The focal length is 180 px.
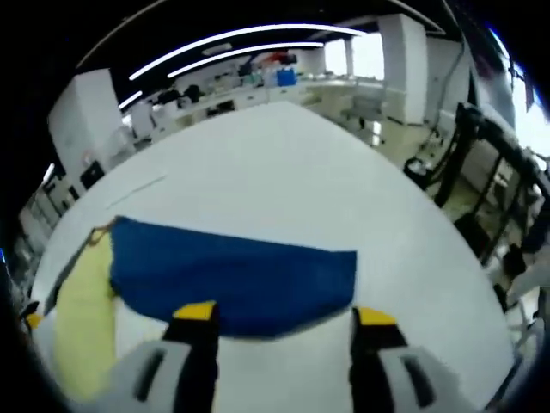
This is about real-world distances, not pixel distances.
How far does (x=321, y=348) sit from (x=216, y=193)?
0.248m

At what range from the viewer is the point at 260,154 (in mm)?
334

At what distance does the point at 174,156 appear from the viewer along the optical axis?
1.531 ft

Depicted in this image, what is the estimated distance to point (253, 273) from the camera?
161mm

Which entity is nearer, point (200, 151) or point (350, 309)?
point (350, 309)

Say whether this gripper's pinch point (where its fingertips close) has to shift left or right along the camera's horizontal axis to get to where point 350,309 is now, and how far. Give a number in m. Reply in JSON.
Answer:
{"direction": "right", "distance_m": 0.042}

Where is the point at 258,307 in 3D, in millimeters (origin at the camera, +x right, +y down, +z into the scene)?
(-20, 70, 137)

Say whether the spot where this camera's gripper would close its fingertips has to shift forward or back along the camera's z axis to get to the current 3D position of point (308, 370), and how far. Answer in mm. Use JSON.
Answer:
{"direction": "back", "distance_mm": 31}

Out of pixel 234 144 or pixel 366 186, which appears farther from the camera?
pixel 234 144

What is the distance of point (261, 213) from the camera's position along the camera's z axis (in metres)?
0.215

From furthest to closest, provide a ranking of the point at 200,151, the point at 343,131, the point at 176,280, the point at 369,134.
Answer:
the point at 369,134
the point at 200,151
the point at 343,131
the point at 176,280

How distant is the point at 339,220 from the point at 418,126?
166.31 inches

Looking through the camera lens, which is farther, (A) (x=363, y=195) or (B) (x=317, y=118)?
(B) (x=317, y=118)

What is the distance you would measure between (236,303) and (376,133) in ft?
9.606

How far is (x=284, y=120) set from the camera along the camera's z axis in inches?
19.44

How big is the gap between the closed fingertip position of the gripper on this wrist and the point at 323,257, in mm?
49

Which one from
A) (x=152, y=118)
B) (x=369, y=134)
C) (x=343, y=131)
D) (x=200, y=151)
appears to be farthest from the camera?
(x=369, y=134)

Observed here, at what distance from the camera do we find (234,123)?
58.0cm

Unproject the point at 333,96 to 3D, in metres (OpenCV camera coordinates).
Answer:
(0.809, -1.976, 2.250)

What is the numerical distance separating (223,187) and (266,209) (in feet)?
0.326

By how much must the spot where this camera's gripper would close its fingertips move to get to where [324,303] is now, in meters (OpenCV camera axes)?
(0.022, 0.009, 0.004)

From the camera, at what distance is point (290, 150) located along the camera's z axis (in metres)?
0.330

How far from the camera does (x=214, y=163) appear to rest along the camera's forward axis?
34.6 cm

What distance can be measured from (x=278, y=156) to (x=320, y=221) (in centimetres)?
17.9

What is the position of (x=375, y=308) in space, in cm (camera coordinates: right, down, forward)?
(7.5, 6.9, 12.0)

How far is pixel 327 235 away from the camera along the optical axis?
0.179 metres

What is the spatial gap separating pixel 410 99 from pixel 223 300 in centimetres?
414.7
